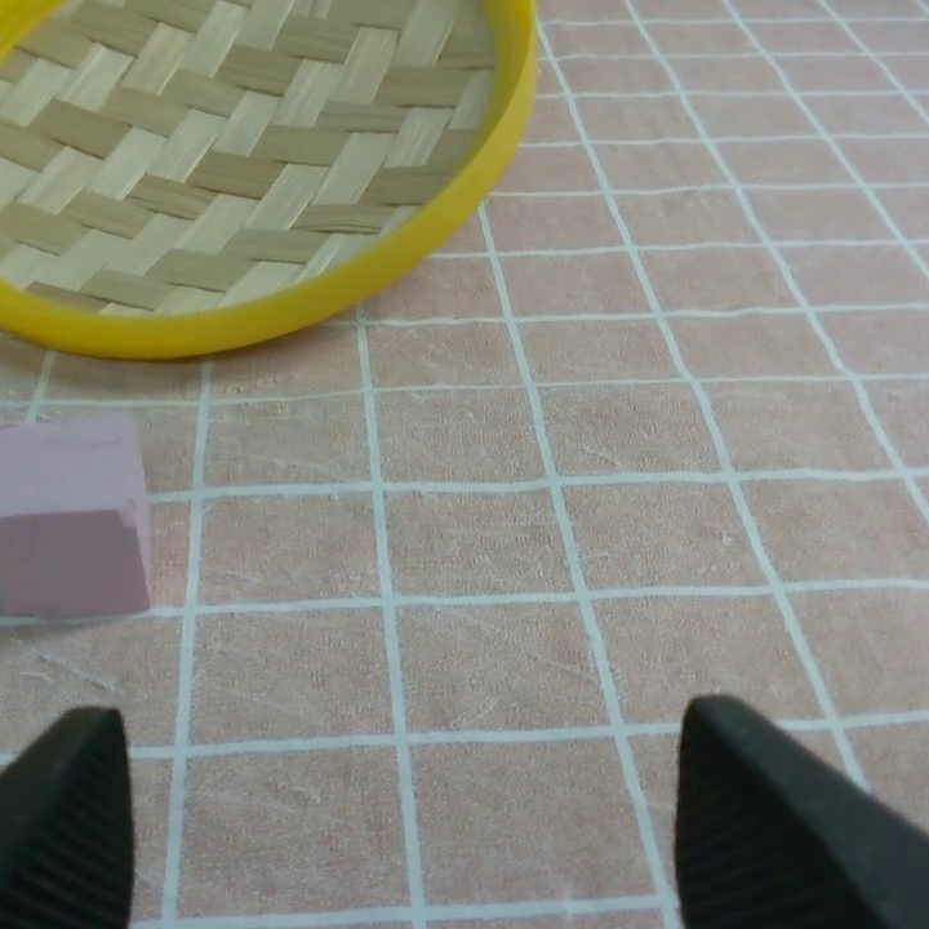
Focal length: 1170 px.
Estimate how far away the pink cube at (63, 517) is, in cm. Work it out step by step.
Physical size ≈ 4.4 cm
Opposite edges: (53, 421), (75, 619)
Apparent size = √((75 − 53)² + (619 − 421)²) = 199 px
Distance from the camera = focal length × physical size / apparent size = 1170 × 4.4 / 199 = 25.9 cm
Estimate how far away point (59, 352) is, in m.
0.34
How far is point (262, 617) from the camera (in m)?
0.26
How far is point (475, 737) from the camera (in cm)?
23.4
